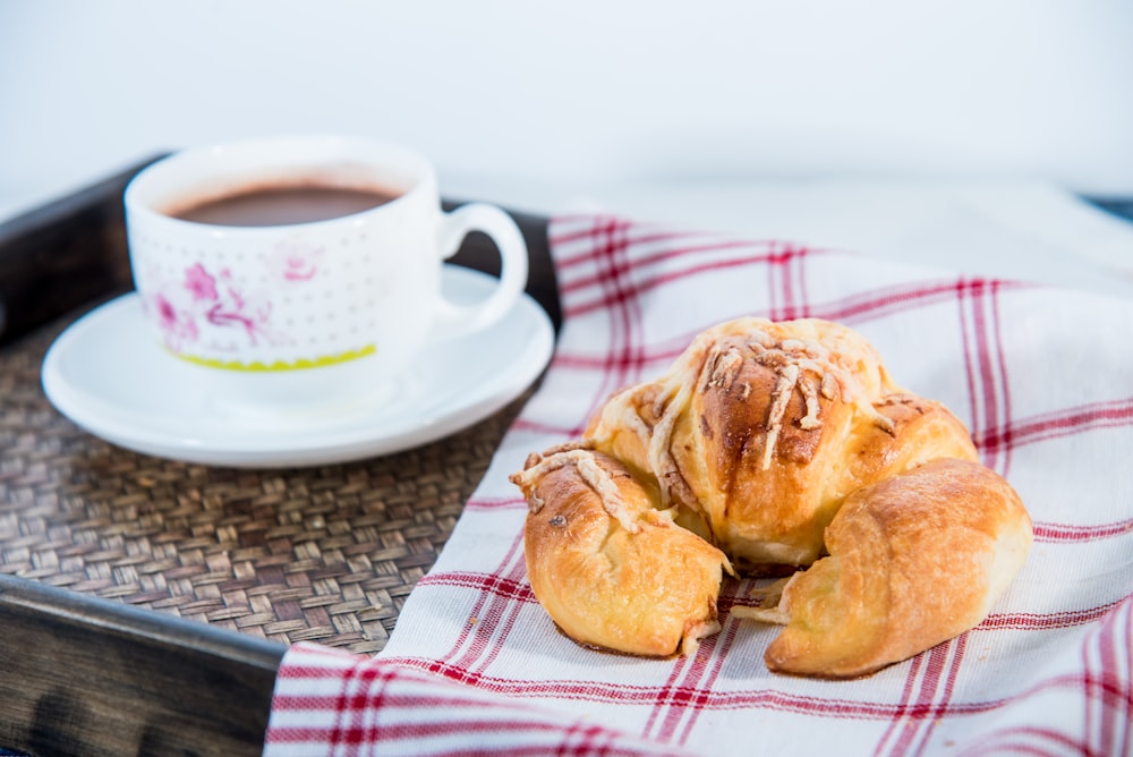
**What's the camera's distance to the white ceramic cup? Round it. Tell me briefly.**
Around 51 cm.

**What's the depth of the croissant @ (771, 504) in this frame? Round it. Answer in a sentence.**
It's 44 cm away.

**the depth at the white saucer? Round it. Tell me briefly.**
Close to 51 cm.

